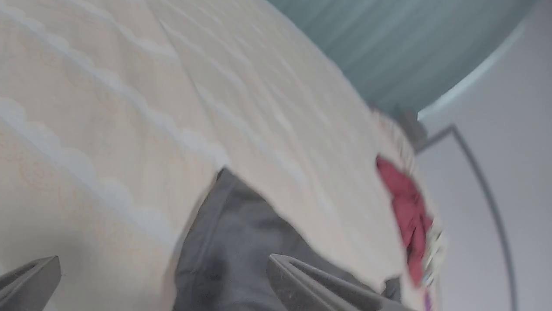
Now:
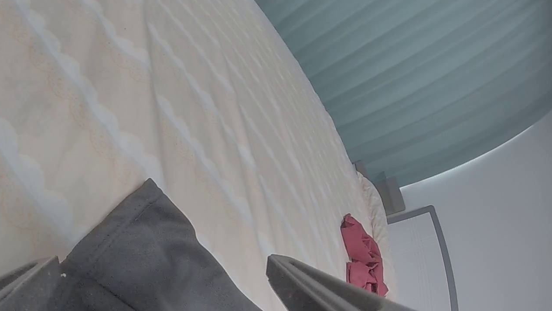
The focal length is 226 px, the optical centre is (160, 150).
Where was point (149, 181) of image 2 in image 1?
[224, 169]
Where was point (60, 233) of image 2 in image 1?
[163, 242]
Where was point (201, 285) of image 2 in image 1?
[291, 251]
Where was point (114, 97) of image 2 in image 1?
[160, 98]
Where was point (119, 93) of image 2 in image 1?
[163, 93]
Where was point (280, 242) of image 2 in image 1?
[334, 196]
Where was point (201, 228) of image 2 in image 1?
[273, 200]
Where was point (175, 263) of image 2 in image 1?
[266, 238]
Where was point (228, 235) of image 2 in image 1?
[294, 200]
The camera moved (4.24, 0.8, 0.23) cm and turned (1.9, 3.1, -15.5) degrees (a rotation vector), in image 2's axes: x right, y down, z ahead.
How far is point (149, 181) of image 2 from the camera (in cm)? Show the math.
In image 1: (224, 169)
Lens distortion: small
Without the rotation = (224, 169) rotated by (-1.9, -3.1, 15.5) degrees = (203, 191)
Disparity in x = 203 - 149 = 54 px
Pixels from centre = 203 - 160 = 43 px
Depth = (focal length × move right - pixels from centre × move ahead) / disparity = (226 × 4.24 - 43 × 0.23) / 54 = (958.24 - 9.89) / 54 = 948.35 / 54 = 17.6 cm
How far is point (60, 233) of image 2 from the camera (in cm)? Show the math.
In image 1: (163, 242)
Lens distortion: too large to triangulate
Depth by eye ≈ 13.1 cm
